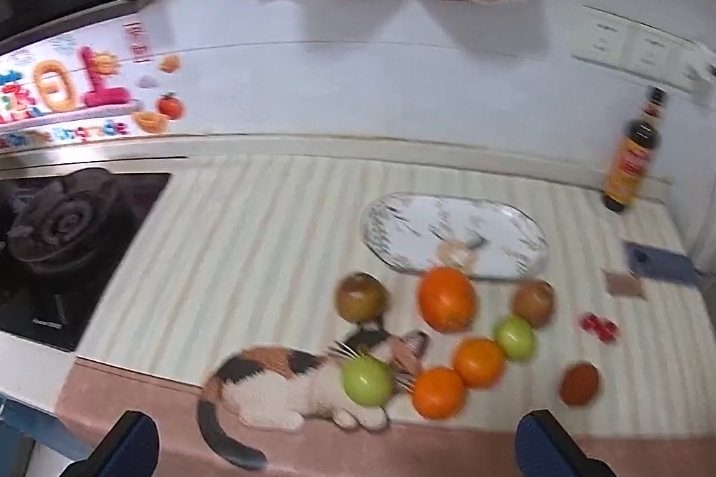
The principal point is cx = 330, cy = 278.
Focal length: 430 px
**Question:** Estimate where the green apple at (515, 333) is relative to the camera in 3D, returning x, y, z in centimetres with axes x right, y down, z forward.
**Answer:** (21.8, 5.8, 49.3)

